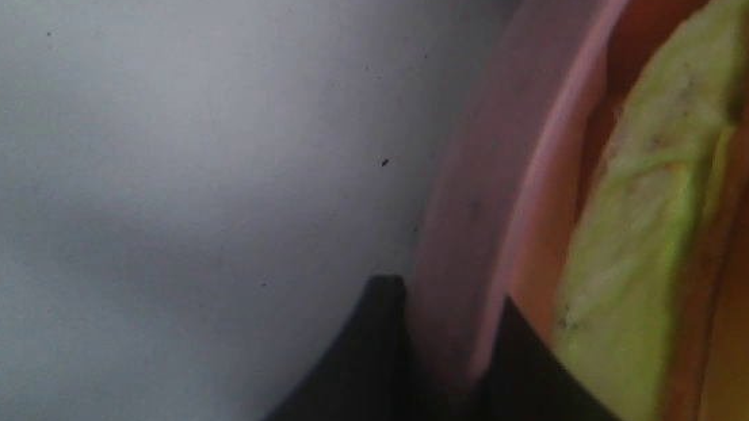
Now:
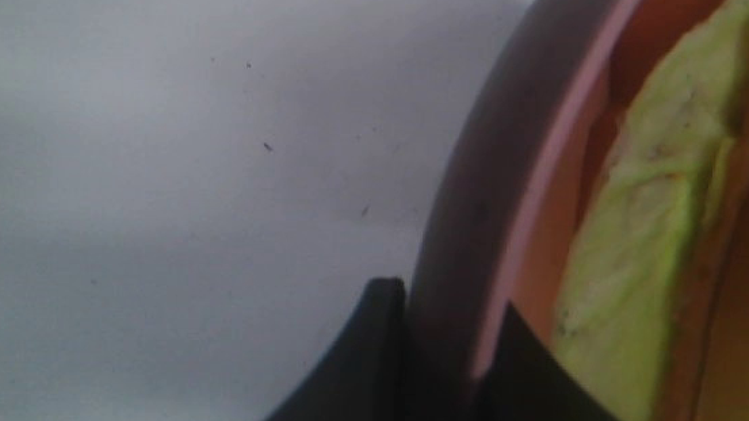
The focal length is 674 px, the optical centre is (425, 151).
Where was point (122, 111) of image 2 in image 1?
out of view
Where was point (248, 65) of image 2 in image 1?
out of view
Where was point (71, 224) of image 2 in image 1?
out of view
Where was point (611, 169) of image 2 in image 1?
moved
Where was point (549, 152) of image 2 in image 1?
moved
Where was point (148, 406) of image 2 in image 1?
out of view
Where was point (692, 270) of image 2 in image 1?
moved
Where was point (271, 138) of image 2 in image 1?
out of view
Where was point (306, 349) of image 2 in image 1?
out of view
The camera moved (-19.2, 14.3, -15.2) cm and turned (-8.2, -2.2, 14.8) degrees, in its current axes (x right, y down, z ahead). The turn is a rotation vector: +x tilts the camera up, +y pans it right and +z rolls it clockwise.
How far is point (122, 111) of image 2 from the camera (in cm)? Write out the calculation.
Match in image 1: out of view, so can't triangulate
Depth ≈ 20.8 cm
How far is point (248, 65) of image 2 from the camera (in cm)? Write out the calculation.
Match in image 1: out of view, so can't triangulate
Depth ≈ 22.9 cm
